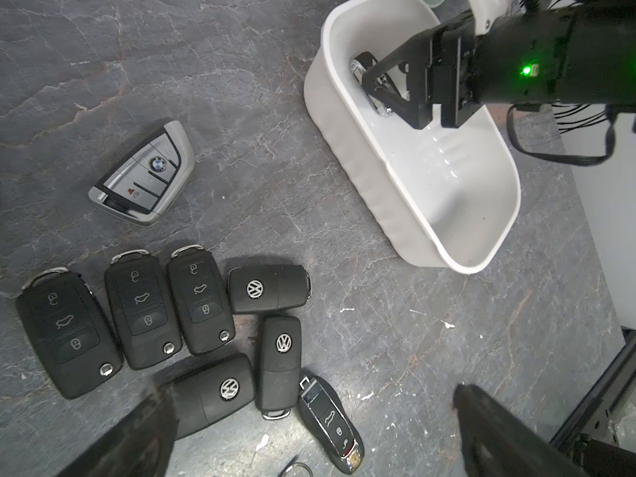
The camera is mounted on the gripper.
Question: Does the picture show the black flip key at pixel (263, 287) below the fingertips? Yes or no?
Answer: No.

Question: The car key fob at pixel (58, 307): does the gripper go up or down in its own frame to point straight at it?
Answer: Down.

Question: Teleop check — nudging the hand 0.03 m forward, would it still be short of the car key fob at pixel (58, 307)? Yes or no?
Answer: Yes.

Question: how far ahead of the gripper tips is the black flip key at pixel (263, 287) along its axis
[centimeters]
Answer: 11.8 cm.

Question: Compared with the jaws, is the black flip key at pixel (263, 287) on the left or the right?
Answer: Left.

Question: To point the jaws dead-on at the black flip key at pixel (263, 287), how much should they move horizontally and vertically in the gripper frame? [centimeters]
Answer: Left 3.9 cm, down 4.8 cm.

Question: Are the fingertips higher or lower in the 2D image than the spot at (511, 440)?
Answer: Higher.

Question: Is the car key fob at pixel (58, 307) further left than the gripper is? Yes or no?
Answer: Yes.

